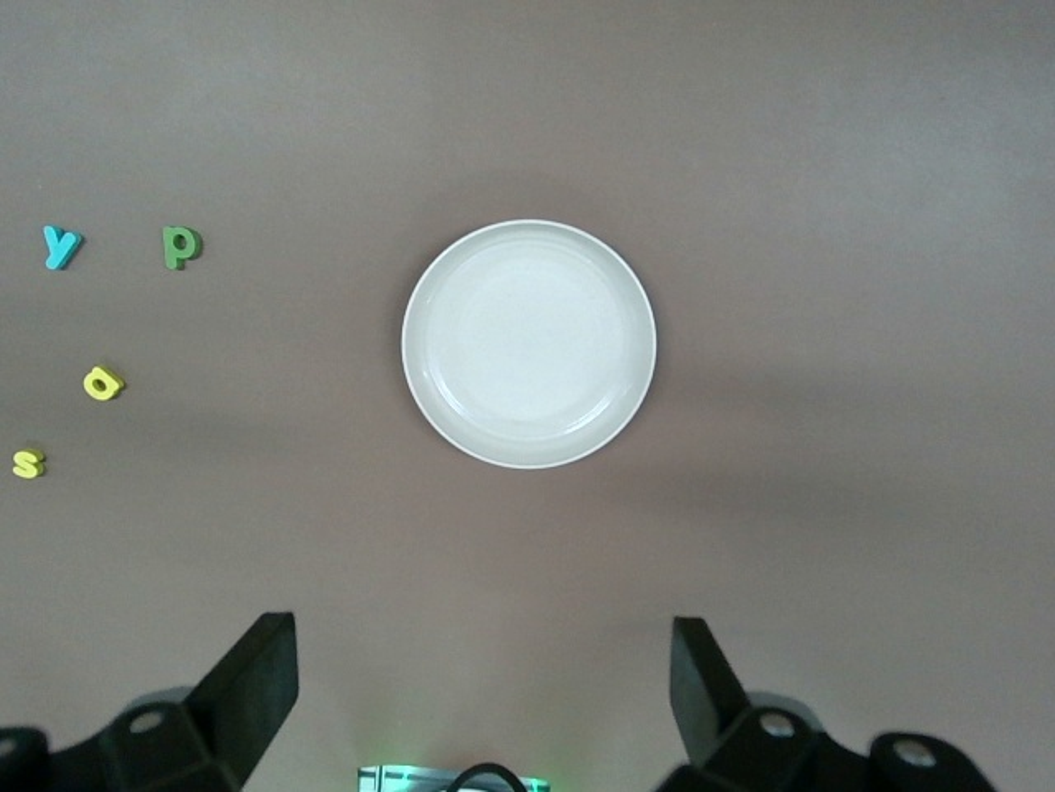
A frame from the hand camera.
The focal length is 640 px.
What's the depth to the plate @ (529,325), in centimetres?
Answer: 51.3
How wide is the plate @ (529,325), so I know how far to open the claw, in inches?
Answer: 7.8
